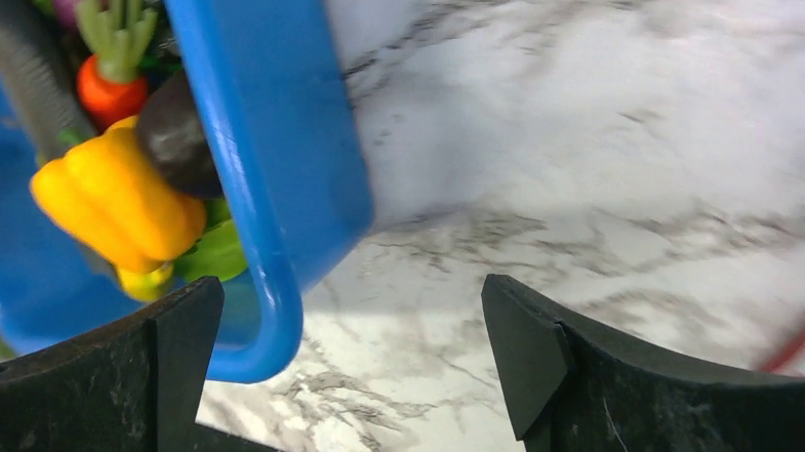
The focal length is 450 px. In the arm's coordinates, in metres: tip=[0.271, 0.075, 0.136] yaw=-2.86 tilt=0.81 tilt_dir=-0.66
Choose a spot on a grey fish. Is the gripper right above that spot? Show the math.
Grey fish: pixel (24, 58)
Spot straight below the gripper: (473, 213)
Offset right in the picture ≈ -0.252 m
Offset up in the picture ≈ 0.089 m
Picture right, in the arm's axes = (cos(yaw), sin(yaw)) = (cos(-2.86), sin(-2.86)) = (-0.961, -0.278)
Picture up, in the arm's axes = (-sin(yaw), cos(yaw)) = (0.278, -0.961)
Move = offset right · picture right + offset up · picture up = -0.252 · (-0.961, -0.278) + 0.089 · (0.278, -0.961) = (0.267, -0.015) m
Target = tip + move = (0.271, 0.075) + (0.267, -0.015) = (0.538, 0.060) m
Distance to move = √(0.267² + (-0.015)²) = 0.267 m
Lined up (within 0.02 m)? 0.267 ≥ 0.02, so no
